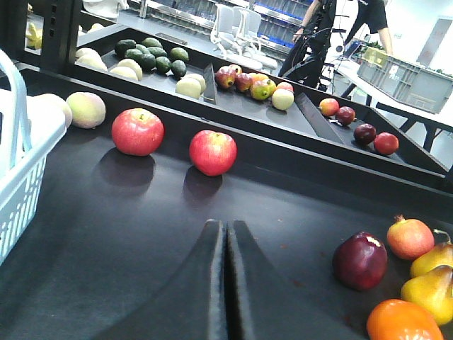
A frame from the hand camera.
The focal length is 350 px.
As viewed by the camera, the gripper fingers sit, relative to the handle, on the right.
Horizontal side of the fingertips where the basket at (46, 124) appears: left
